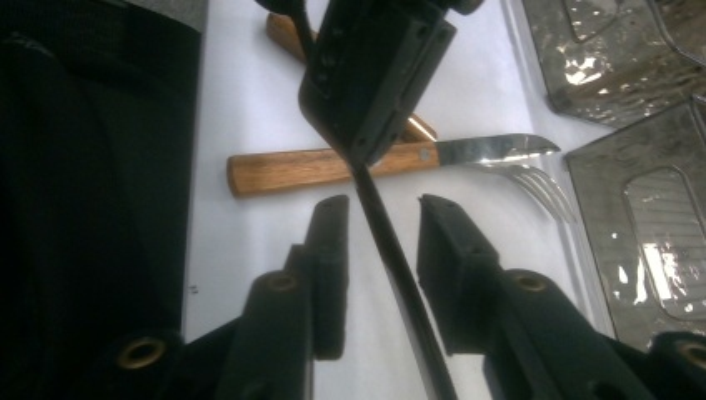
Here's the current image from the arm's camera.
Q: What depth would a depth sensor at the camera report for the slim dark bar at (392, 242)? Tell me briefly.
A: Looks like 9.6 cm.
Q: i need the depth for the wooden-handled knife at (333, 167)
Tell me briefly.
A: Approximately 15.0 cm.
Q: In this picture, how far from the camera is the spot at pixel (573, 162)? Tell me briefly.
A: 24.9 cm, roughly.
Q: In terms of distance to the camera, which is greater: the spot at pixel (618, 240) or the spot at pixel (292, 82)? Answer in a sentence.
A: My answer is the spot at pixel (618, 240).
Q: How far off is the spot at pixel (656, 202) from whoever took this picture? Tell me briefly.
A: About 20.4 cm.
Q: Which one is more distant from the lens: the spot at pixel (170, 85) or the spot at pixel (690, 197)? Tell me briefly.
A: the spot at pixel (170, 85)
